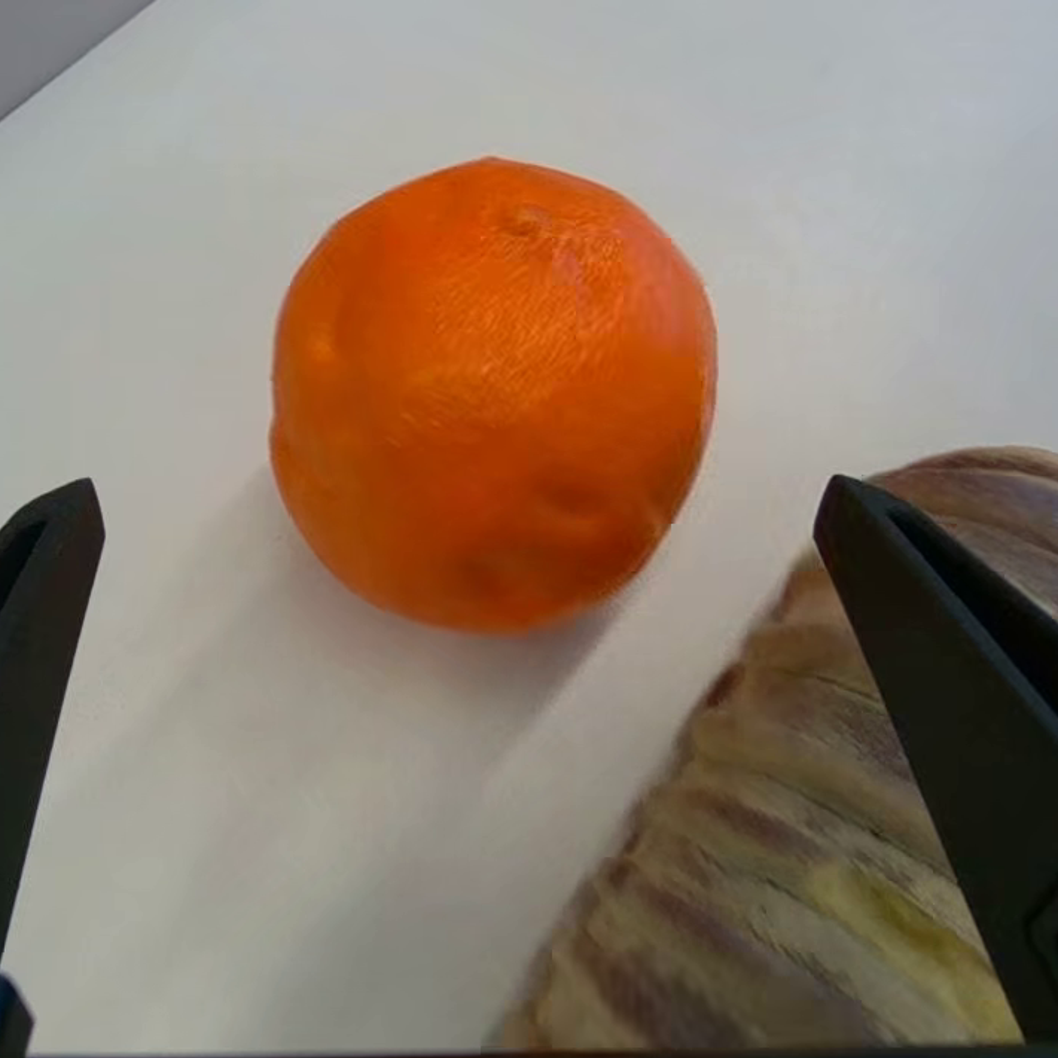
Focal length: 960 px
[request] To set a cup at the far right of the pair in the image, next to which object should it go, the orange at (494, 392) or the bread roll at (862, 774)?
[reply] the bread roll
[request] To push the bread roll at (862, 774) toward the orange at (494, 392), which side of the bread roll at (862, 774) does my hand go on, left or right, from the camera's view?
[reply] right
[request] Picture a shutter sliding up over the image from the bottom. Which gets covered first: the bread roll at (862, 774) or the orange at (494, 392)?
[reply] the bread roll
[request] If this picture were rotated 90 degrees counterclockwise, which of the orange at (494, 392) or the bread roll at (862, 774) would be further left?
[reply] the orange
